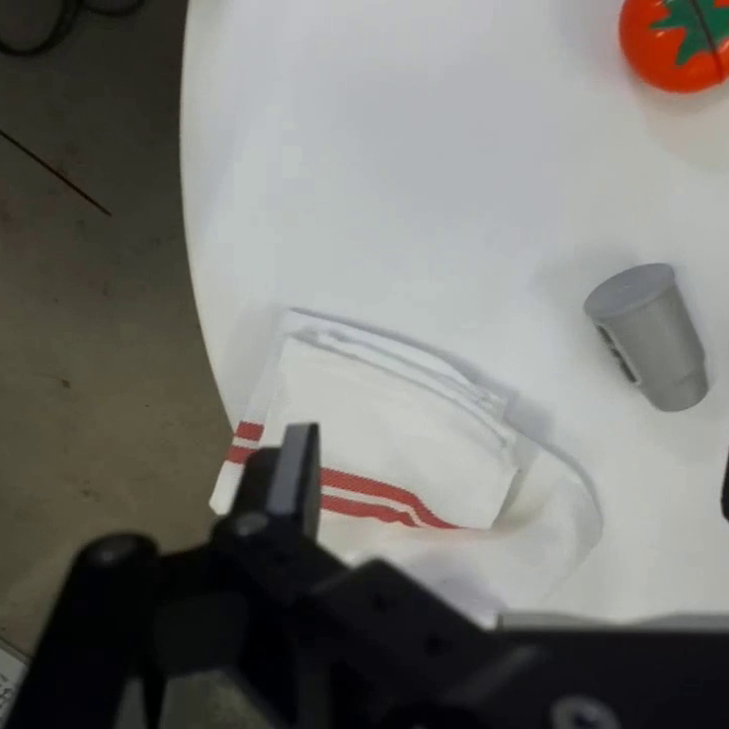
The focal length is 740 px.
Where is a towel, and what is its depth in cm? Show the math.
Pixel: (458, 502)
Endpoints: (249, 401), (593, 544)
Apparent size = sqrt((593 - 249)^2 + (544 - 401)^2) = 373 px
Real size ≈ 20.8 cm
Distance = focal length * real size / apparent size = 740 * 20.8 / 373 = 41.3 cm
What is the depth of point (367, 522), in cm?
43.0
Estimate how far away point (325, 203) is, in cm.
40.8
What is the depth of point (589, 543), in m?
0.41
